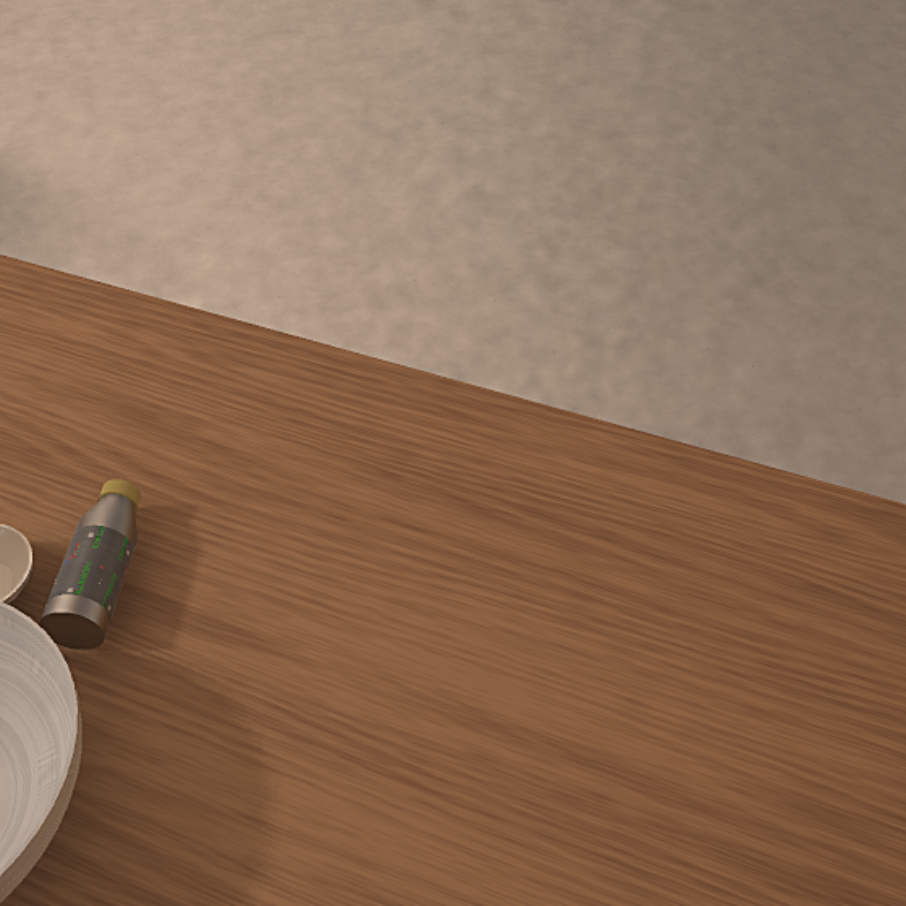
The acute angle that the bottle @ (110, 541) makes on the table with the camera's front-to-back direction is 4 degrees.
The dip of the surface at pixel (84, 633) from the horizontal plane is 90 degrees.
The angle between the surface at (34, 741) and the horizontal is 34 degrees.
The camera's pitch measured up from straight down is 44 degrees.
